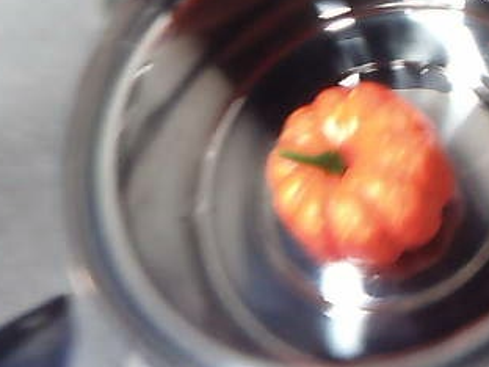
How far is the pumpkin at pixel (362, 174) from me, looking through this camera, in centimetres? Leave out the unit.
28.9

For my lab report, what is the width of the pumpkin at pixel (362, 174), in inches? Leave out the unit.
3.0

